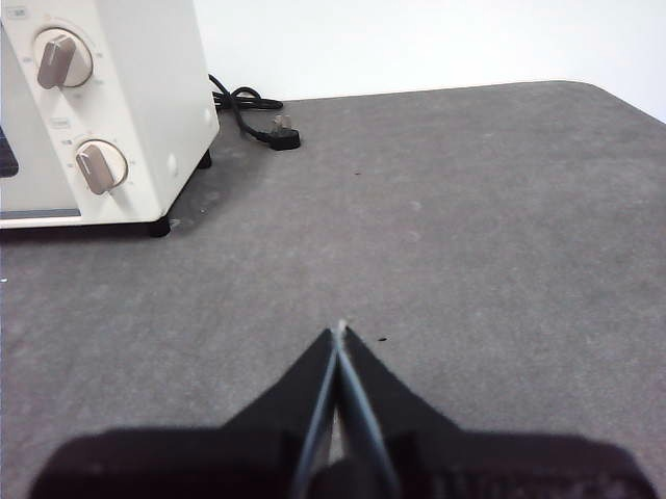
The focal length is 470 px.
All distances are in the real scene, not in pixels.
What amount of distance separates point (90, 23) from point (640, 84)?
0.76m

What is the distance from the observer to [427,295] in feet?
1.07

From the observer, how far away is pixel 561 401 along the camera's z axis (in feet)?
0.81

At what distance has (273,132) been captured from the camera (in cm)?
57.7

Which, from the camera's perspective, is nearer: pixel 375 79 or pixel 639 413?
pixel 639 413

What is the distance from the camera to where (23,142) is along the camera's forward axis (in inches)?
13.43

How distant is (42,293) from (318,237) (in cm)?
21.2

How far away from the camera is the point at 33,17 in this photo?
29.0 cm

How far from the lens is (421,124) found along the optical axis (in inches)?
24.21

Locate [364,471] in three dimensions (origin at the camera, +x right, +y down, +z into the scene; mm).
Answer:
(4, 42, 88)

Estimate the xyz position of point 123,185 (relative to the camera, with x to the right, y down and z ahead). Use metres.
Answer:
(-0.165, -0.047, 0.356)

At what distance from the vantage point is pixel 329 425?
114mm

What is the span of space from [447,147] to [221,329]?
357mm

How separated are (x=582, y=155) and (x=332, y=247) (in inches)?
12.14

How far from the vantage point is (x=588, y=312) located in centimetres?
30.4

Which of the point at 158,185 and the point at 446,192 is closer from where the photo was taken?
the point at 158,185

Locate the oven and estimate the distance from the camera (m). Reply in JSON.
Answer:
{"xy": [157, 94], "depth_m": 0.373}

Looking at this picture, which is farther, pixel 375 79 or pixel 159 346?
pixel 375 79
